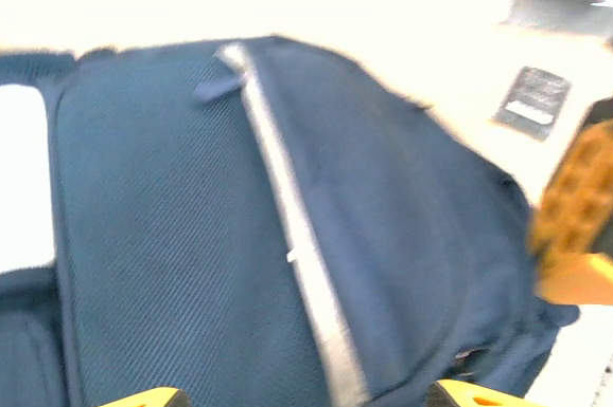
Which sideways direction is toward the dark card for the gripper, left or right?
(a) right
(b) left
a
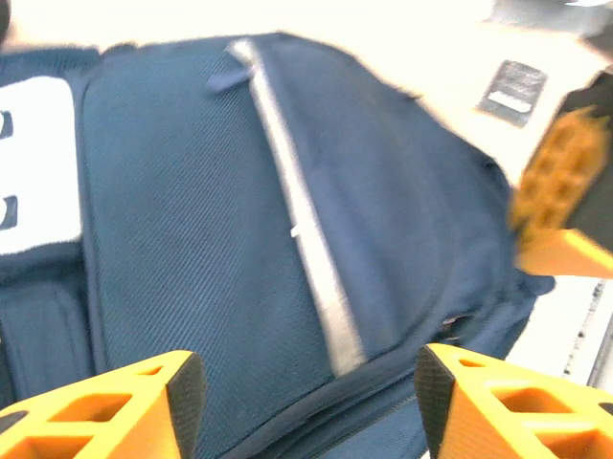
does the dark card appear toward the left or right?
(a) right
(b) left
a
